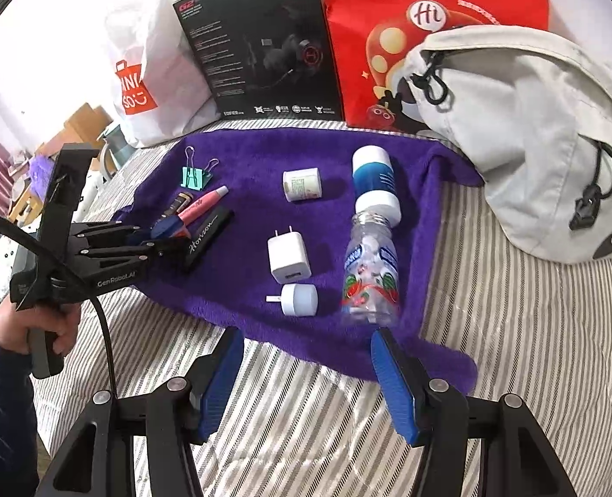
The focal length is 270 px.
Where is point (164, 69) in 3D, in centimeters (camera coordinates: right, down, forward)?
(-20.7, -26.6, 28.7)

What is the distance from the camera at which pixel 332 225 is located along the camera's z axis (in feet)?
0.758

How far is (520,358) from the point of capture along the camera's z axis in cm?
13.6

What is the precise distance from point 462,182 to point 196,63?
0.395 metres

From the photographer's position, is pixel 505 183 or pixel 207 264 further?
pixel 207 264

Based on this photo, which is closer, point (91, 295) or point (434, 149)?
point (91, 295)

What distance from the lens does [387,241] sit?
18.0 centimetres

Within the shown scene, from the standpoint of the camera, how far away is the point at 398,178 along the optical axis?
23.4cm

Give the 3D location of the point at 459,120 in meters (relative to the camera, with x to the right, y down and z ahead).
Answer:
(0.111, -0.095, 0.155)

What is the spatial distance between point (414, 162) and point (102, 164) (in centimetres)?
62.2

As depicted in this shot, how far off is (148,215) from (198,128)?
7.83 inches

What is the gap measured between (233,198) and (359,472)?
275 millimetres

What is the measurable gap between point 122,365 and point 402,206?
0.312 meters

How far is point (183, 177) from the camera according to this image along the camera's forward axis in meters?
0.311

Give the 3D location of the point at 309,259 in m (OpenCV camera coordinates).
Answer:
(0.003, 0.009, 0.217)

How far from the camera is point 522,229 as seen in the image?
163mm

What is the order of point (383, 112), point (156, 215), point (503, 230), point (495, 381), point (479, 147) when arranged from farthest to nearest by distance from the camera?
point (156, 215) → point (383, 112) → point (503, 230) → point (479, 147) → point (495, 381)

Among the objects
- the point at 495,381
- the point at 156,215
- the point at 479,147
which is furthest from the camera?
the point at 156,215

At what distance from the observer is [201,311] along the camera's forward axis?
177 millimetres

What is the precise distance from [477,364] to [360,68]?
29.6cm

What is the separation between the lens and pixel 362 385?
0.522 feet

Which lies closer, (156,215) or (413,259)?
(413,259)

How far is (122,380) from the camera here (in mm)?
194
